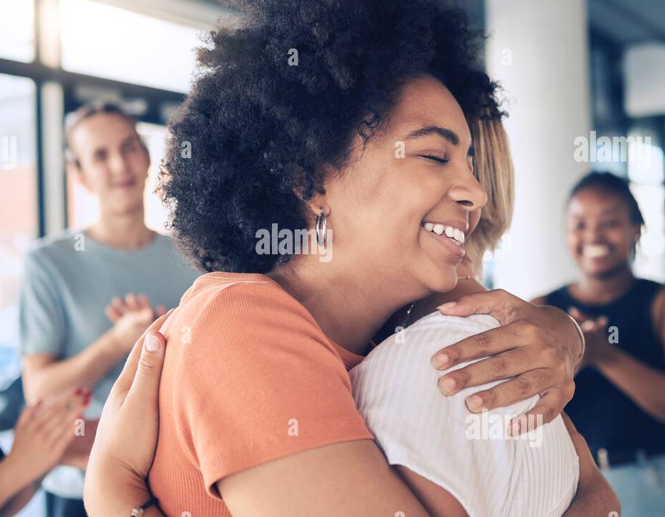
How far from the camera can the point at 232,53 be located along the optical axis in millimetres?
1090

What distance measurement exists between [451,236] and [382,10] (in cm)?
33

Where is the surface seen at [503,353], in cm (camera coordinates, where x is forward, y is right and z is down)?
(89, 19, 11)

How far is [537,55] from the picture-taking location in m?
4.77

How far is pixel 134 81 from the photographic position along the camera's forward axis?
3745 millimetres

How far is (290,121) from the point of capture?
3.32 ft

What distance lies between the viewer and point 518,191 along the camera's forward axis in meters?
4.90

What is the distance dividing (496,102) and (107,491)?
87 cm

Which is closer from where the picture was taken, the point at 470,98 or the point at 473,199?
the point at 473,199

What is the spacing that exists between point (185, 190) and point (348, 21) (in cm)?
34

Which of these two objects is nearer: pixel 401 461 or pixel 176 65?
pixel 401 461

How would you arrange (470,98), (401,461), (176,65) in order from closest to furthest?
(401,461) → (470,98) → (176,65)

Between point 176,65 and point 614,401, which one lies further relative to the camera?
point 176,65

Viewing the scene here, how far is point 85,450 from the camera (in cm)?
190

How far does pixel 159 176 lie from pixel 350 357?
1.67ft

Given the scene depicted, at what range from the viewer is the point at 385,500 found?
2.35 feet

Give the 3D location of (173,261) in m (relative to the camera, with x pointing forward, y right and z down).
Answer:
(2.59, -0.54, 0.01)

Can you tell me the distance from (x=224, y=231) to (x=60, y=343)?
1.49 metres

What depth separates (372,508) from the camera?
2.33ft

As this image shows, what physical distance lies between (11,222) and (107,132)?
1163 millimetres

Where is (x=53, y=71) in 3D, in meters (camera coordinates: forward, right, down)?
(3.35, -1.23, -0.82)

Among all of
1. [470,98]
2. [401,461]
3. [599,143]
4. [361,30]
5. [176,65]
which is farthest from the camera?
[599,143]

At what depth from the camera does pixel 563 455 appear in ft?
2.92
